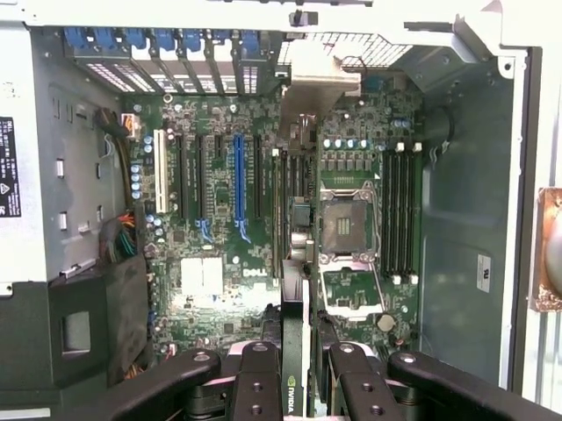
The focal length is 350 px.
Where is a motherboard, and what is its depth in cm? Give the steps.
Location: (215, 179)
Edge pixels: (147, 226), (419, 214)
Size in pixels = sqrt((419 - 147)**2 + (226 - 214)**2) = 272 px
Real size ~ 30.2 cm
Distance from the camera = focal length * real size / size in pixels = 350 * 30.2 / 272 = 38.9 cm
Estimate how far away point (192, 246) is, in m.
0.378
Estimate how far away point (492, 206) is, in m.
0.268
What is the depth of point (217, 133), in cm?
37.1
